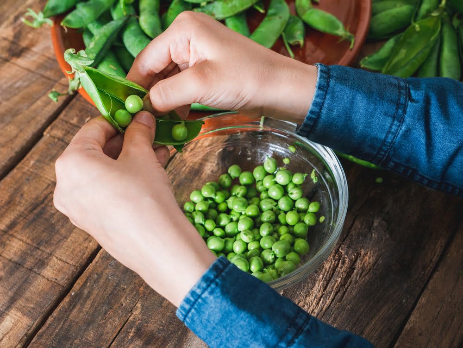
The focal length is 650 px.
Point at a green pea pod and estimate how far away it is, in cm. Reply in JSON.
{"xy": [117, 97], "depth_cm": 44.3}
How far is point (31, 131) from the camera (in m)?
0.573
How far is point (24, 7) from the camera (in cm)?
65.8
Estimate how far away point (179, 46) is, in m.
0.448
